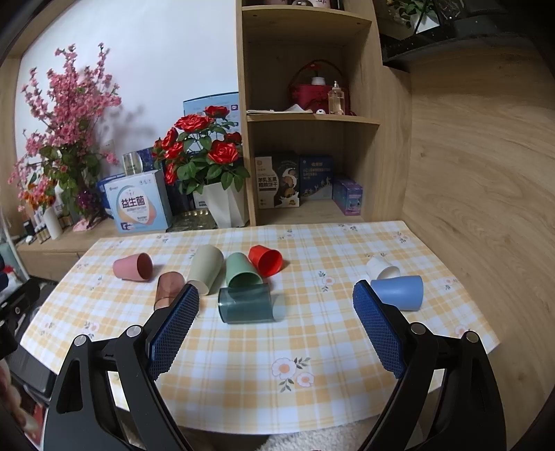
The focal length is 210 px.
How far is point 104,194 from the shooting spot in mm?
894

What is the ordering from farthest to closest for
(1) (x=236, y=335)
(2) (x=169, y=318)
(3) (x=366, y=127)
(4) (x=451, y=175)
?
1. (3) (x=366, y=127)
2. (4) (x=451, y=175)
3. (1) (x=236, y=335)
4. (2) (x=169, y=318)

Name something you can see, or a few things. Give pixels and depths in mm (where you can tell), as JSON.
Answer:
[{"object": "teal cup", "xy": [247, 304], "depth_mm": 345}, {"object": "blue cup", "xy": [399, 290], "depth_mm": 339}, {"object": "wood wall", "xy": [486, 173]}, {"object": "white cup", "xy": [381, 268], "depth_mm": 403}]

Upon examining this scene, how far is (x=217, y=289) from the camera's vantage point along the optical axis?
0.456 metres

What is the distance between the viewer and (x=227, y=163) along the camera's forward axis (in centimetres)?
55.0

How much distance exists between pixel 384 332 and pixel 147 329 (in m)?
0.099

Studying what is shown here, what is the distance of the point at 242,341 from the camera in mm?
336

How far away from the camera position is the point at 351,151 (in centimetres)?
82.3

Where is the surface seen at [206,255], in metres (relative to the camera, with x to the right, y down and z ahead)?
(-0.151, 0.056, 0.464)

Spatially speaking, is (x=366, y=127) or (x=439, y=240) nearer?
(x=439, y=240)

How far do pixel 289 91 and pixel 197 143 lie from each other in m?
0.437

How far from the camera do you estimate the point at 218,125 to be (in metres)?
0.538

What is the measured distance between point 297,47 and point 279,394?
1121 mm

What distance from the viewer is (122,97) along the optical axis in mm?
747

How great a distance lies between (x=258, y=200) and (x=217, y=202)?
22.7 cm

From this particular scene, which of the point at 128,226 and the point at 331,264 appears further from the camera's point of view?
the point at 128,226

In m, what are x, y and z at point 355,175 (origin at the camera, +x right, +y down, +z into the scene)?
(0.334, -0.228, 0.816)

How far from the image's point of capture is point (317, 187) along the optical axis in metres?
0.940
